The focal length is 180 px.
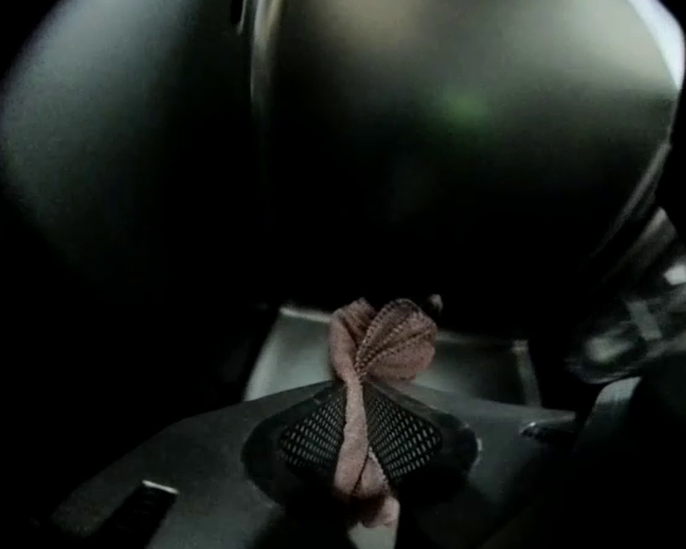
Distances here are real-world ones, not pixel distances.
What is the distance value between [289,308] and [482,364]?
21.1 centimetres

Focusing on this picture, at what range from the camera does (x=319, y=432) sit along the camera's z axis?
0.073 meters

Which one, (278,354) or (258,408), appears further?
(278,354)

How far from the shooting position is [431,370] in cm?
15.2

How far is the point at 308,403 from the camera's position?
0.071 meters

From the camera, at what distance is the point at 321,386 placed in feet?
0.301

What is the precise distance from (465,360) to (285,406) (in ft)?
0.595

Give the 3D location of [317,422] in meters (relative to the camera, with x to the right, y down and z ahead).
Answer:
(-0.013, 0.071, 0.073)

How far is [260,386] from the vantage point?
0.428 ft

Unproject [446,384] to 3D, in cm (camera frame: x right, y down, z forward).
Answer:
(9.7, 10.5, 14.3)

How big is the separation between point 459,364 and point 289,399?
0.556ft

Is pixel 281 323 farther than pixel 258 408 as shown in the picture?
Yes

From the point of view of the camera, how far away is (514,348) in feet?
0.540

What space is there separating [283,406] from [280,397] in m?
0.011

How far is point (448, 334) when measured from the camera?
0.563ft

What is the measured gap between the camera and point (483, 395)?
133 millimetres
